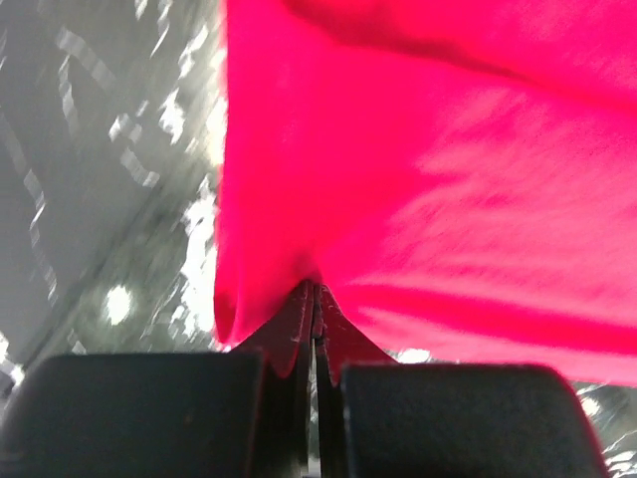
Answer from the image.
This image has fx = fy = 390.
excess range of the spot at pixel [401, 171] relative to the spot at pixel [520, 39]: 2.3 cm
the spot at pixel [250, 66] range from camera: 10.8 cm
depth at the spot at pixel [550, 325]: 15.9 cm
